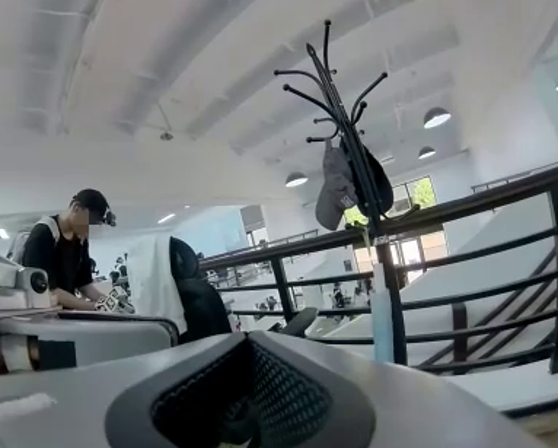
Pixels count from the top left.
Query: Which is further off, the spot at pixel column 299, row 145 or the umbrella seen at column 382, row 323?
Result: The spot at pixel column 299, row 145.
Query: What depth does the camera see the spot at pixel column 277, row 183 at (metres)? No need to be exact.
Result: ~5.95 m.
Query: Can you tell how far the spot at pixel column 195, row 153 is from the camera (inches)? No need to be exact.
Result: ~185 in.
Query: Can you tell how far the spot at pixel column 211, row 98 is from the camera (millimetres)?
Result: ~3402 mm.
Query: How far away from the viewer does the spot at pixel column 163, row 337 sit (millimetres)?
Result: ~105 mm.
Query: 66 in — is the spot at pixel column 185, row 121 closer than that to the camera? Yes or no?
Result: No.
